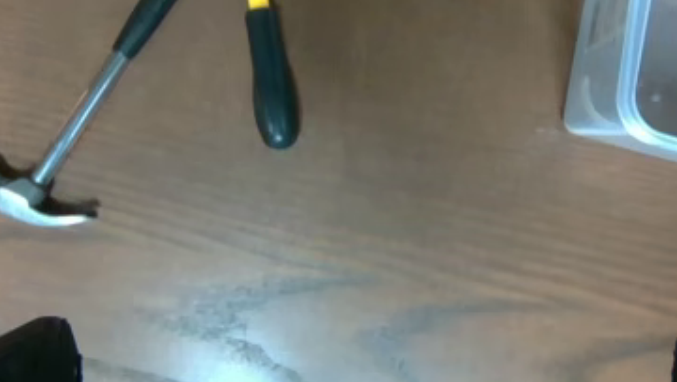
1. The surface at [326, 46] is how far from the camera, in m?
The picture puts the surface at [326, 46] at a depth of 0.343 m.
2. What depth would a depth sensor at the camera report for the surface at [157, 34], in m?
From the lens, the surface at [157, 34] is about 0.340 m away.
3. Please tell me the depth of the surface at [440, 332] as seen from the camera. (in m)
Measured from the camera, the surface at [440, 332] is 0.348 m away.
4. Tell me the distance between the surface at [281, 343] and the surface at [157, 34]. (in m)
Straight-line distance, the surface at [281, 343] to the surface at [157, 34]: 0.184 m.
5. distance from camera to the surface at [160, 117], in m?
From the look of it, the surface at [160, 117] is 0.341 m from the camera.
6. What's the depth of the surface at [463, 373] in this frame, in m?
The surface at [463, 373] lies at roughly 0.349 m from the camera.
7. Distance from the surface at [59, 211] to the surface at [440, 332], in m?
As the crow flies, the surface at [440, 332] to the surface at [59, 211] is 0.219 m.
